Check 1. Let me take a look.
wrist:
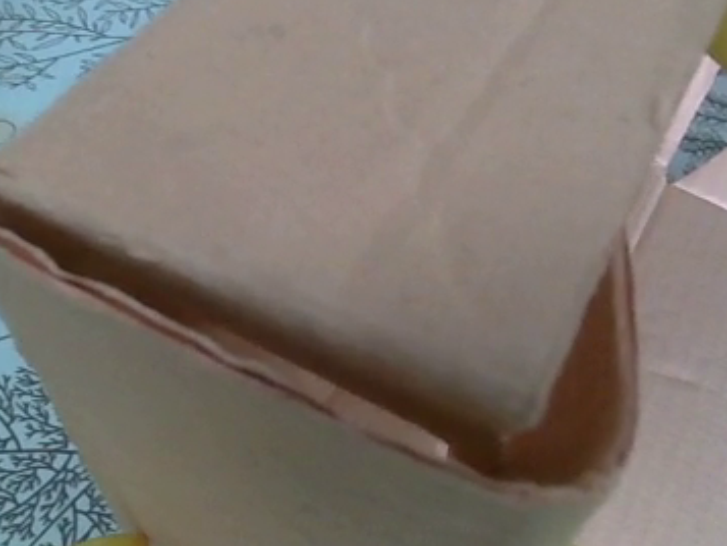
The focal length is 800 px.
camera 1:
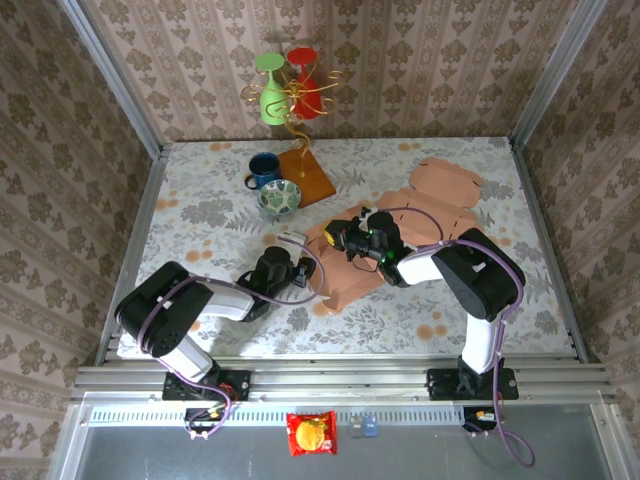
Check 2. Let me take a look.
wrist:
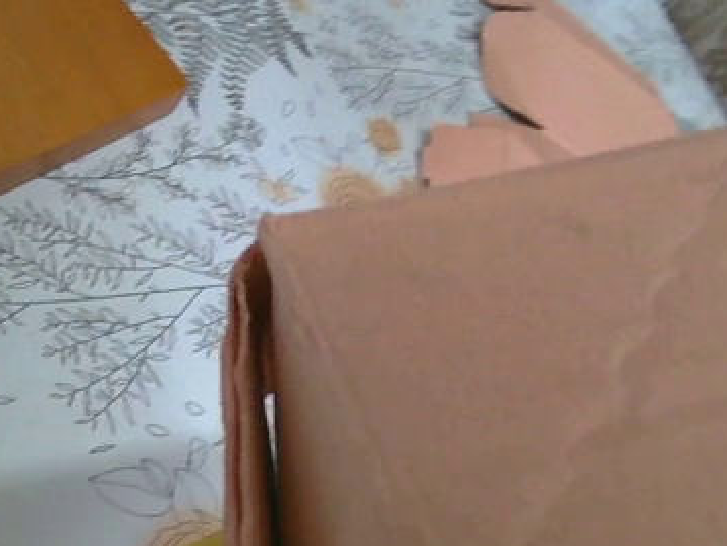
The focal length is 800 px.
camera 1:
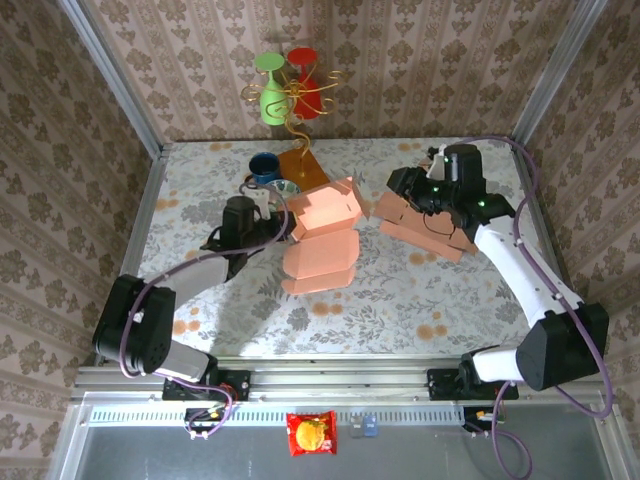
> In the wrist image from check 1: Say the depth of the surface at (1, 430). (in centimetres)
I'd say 14.1 centimetres.
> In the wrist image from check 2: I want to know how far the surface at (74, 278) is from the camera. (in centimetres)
Around 24.3 centimetres.
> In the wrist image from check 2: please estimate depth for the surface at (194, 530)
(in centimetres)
I'd say 23.1 centimetres.
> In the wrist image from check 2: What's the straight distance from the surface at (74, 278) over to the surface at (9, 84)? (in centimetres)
The distance is about 6.4 centimetres.
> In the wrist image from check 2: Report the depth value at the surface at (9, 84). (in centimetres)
Estimated at 23.9 centimetres.
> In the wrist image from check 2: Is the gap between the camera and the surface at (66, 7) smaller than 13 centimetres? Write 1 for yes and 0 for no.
0
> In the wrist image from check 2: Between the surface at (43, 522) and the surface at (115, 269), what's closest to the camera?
the surface at (43, 522)
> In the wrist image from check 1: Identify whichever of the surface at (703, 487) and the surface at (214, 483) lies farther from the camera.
The surface at (703, 487) is the farther one.
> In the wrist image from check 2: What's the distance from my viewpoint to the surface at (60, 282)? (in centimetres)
About 23.9 centimetres from the camera.
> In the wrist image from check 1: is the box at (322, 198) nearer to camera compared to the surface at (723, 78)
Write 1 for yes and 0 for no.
1
